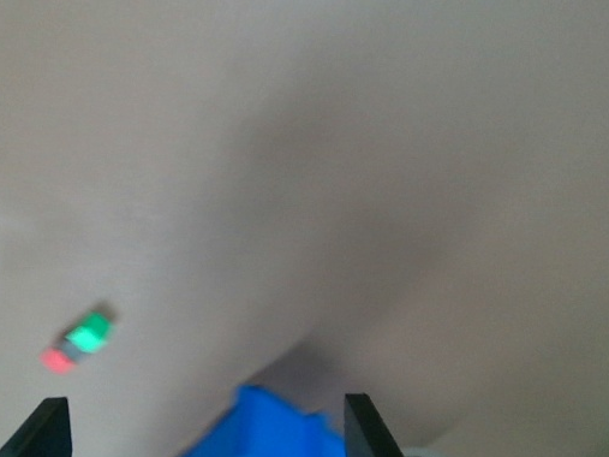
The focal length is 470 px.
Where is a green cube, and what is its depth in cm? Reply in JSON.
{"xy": [89, 336], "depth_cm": 63.2}
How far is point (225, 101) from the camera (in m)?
0.506
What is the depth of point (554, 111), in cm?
46.7
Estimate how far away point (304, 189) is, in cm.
54.0
